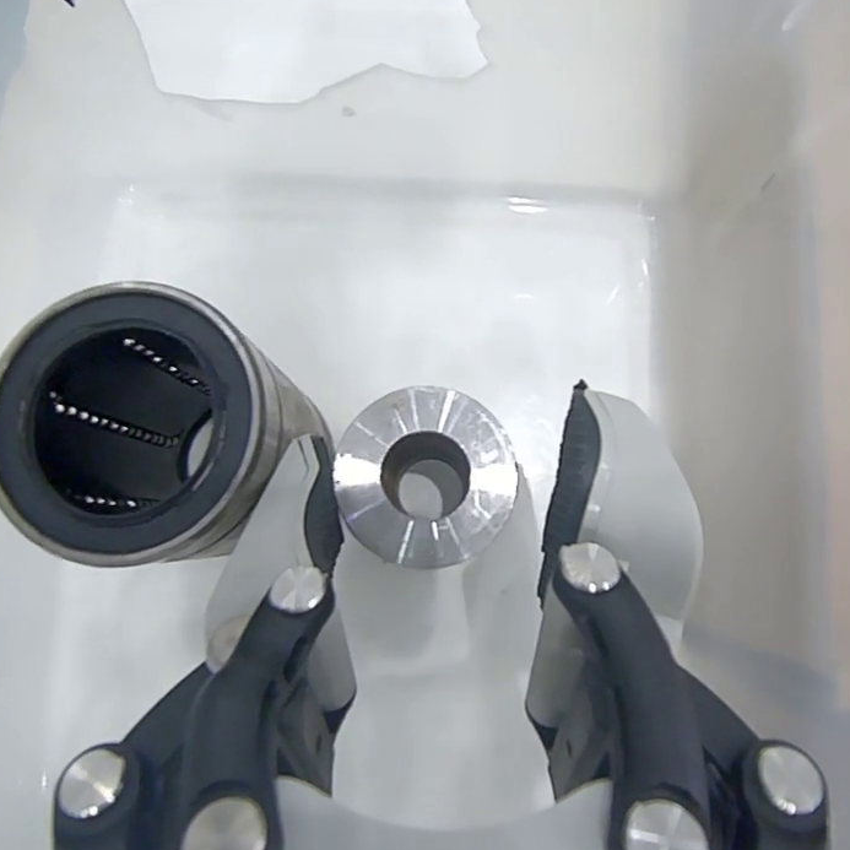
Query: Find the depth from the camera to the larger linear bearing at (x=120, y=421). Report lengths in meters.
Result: 0.125 m.
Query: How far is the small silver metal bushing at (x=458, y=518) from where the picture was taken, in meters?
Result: 0.120 m.
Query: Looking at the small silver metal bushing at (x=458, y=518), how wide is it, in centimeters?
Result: 3.8 cm.
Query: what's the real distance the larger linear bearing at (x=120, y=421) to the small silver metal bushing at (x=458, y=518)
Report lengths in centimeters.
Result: 7.5 cm.
